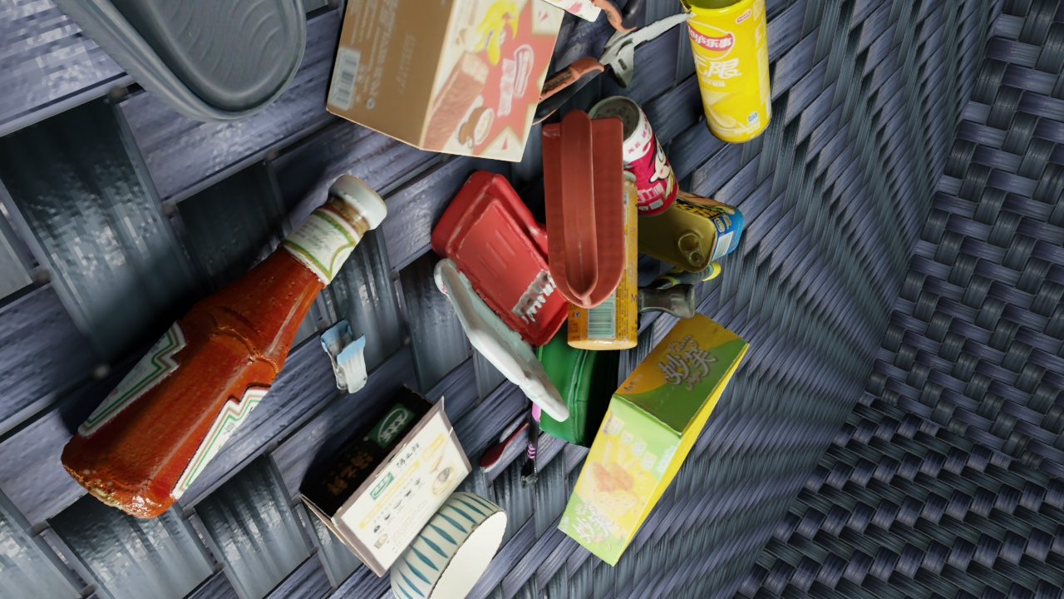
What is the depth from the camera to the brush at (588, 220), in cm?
58.0
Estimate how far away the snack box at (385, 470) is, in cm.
57.9
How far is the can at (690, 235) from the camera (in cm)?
77.1
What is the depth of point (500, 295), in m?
0.567
